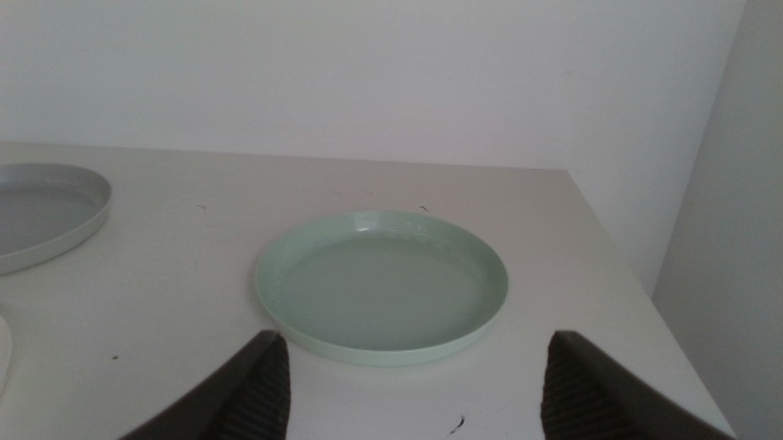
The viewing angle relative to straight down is 62°.
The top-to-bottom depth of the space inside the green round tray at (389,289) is 0.017 m.
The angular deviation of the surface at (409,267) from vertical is 89°.
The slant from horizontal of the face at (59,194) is 4°.
